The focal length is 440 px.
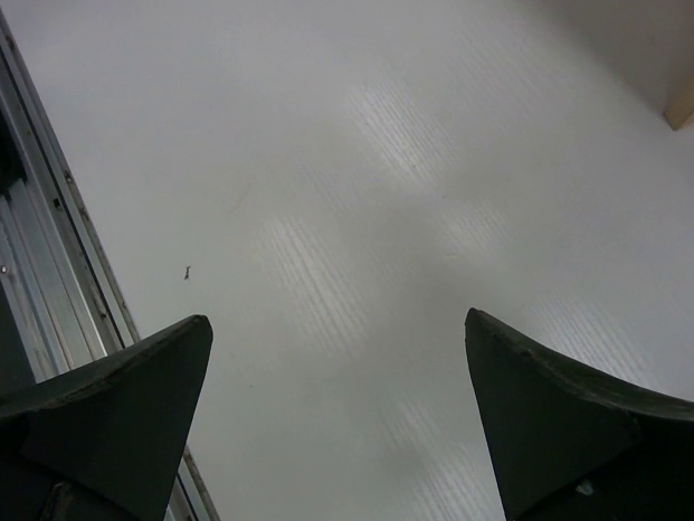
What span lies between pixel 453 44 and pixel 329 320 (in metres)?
0.227

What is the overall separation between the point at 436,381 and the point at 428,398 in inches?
0.51

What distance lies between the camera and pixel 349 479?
315 mm

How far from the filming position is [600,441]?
67 mm

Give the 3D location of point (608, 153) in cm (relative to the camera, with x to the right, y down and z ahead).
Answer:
(17.0, -6.9, 28.3)

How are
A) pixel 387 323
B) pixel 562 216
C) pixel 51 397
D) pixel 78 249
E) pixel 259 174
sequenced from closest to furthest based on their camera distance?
pixel 51 397, pixel 562 216, pixel 387 323, pixel 259 174, pixel 78 249

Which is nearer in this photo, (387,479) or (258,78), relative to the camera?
(387,479)

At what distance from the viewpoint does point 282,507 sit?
0.330 meters

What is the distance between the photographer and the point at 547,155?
29.7cm

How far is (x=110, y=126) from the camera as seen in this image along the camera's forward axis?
44.4cm

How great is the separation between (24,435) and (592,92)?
34.0cm

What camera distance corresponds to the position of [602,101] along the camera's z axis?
0.947 ft

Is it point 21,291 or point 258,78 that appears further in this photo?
point 21,291

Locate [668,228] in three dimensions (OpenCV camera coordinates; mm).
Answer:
(198, -20, 266)

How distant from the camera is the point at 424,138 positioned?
1.077ft

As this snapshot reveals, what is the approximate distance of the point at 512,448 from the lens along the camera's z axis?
10.5cm

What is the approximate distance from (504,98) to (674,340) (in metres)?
0.190

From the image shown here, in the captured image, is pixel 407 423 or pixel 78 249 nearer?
pixel 407 423

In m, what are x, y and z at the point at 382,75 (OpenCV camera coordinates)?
(0.028, -0.145, 0.347)

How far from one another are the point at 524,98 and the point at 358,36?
0.144m

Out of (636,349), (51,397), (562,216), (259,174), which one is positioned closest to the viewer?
(51,397)

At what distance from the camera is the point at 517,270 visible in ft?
0.963

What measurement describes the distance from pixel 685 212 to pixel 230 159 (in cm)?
33.7
